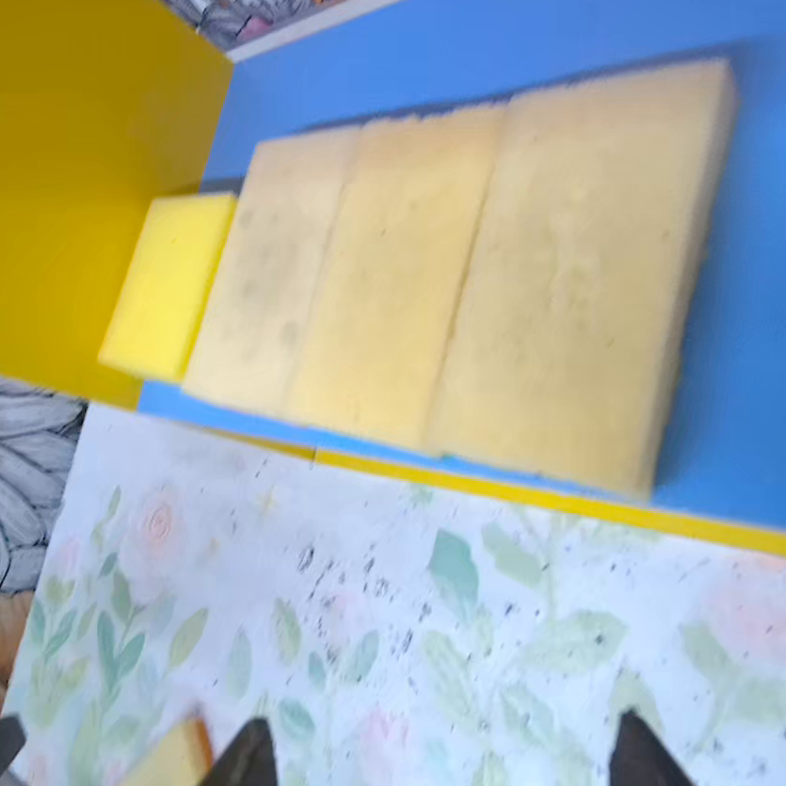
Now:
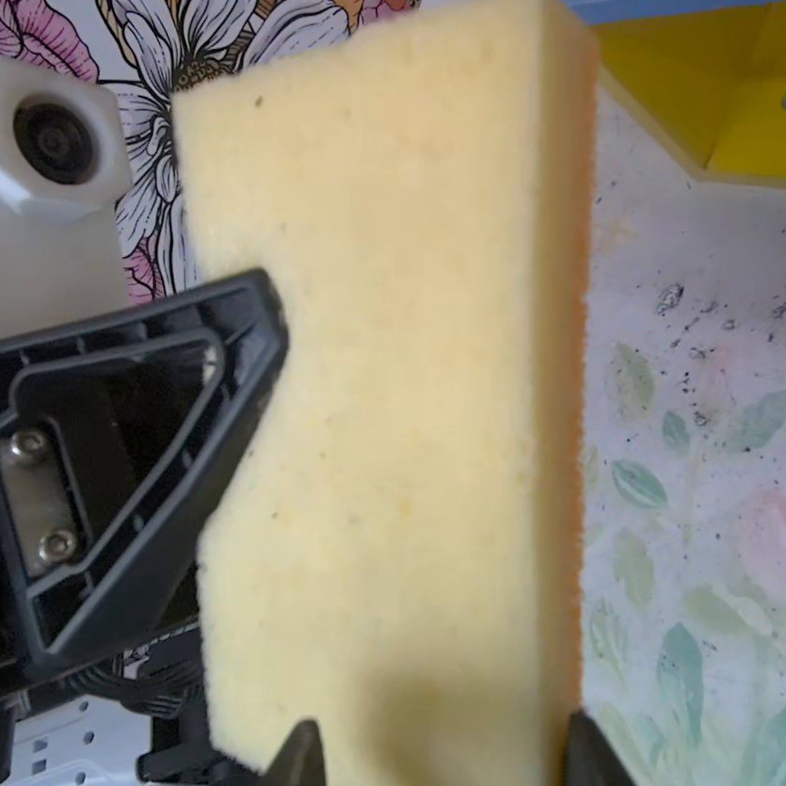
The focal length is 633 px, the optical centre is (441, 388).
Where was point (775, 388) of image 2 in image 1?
[370, 628]
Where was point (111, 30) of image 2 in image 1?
out of view
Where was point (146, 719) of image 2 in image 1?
out of view
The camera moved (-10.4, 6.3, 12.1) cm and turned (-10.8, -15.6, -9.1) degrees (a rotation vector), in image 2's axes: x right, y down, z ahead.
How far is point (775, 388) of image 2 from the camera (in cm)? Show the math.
Same point in image 1: (370, 628)
Lens distortion: small, but non-square pixels can throw off triangulation
Depth by eye: about 29.2 cm
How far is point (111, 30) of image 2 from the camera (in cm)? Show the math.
Same point in image 1: out of view, so can't triangulate
Depth by eye: about 50.3 cm
